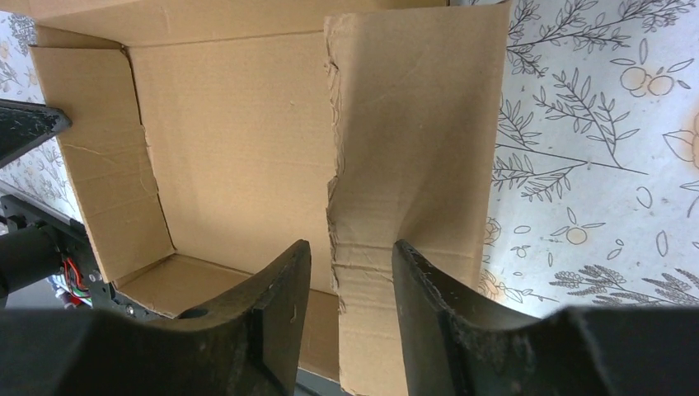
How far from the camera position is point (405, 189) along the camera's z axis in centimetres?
13.5

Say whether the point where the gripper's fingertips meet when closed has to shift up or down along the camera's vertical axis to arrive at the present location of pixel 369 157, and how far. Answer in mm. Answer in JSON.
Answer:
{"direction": "up", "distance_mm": 35}

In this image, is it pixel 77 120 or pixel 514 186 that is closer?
pixel 514 186

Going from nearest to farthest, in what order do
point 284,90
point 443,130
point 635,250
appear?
point 443,130 < point 635,250 < point 284,90

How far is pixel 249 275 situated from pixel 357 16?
0.233m

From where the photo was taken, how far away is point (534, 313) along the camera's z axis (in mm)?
206

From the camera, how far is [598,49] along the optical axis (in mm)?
154

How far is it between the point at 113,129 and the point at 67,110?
3.2 centimetres

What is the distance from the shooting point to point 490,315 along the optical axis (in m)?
0.070

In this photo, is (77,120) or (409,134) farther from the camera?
(77,120)

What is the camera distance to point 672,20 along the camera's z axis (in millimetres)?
141

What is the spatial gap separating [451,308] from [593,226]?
0.471ft

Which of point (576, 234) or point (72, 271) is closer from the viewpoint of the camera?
point (576, 234)

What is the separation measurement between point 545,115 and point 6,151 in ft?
1.046

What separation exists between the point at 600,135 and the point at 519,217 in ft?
0.177

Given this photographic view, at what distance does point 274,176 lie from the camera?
25.4cm

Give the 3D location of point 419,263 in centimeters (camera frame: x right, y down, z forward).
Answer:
(2.1, 1.9, 10.9)

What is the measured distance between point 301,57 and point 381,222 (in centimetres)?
12.7

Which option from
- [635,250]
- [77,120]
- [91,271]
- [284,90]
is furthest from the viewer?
[91,271]

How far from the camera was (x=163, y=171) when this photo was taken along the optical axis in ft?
0.999

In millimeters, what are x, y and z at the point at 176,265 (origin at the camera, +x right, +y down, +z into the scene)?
(-161, 58, 324)

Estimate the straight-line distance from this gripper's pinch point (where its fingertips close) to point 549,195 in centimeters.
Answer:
10.8

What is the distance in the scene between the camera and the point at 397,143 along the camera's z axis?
13.1 centimetres

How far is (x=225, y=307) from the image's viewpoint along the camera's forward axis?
0.078m

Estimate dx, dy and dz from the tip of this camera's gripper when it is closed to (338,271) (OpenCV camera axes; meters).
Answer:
(-0.006, 0.012, 0.006)

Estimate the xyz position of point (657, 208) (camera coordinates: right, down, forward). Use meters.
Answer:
(0.141, 0.003, 0.163)

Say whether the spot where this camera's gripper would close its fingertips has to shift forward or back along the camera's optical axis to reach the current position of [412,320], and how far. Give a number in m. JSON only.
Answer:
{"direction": "back", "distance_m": 0.054}
